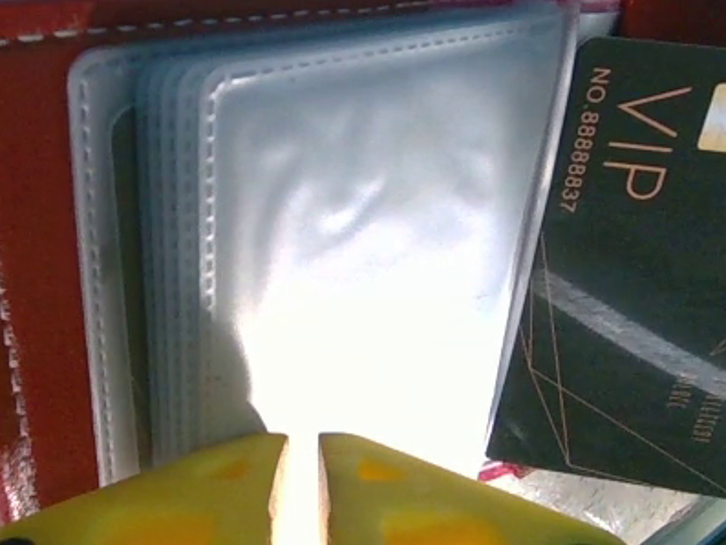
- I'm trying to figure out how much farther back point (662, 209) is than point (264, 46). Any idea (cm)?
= 4.4
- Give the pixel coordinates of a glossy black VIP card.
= (673, 264)
